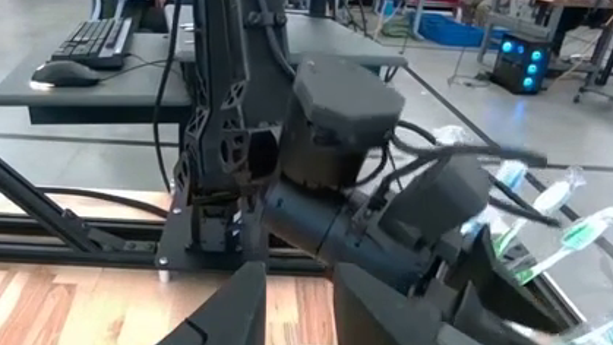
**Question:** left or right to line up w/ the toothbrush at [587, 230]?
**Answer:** Right, as far as I can tell.

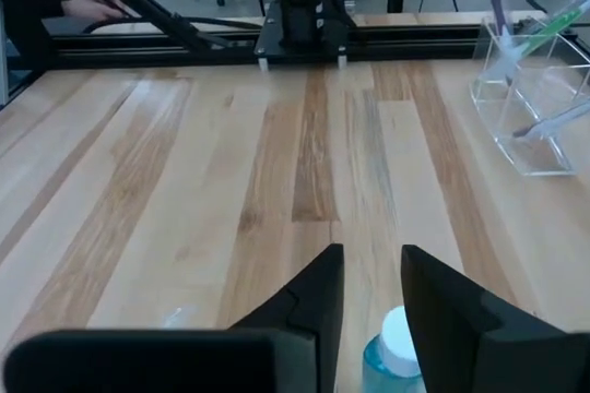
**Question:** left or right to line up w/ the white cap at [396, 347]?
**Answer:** Right, as far as I can tell.

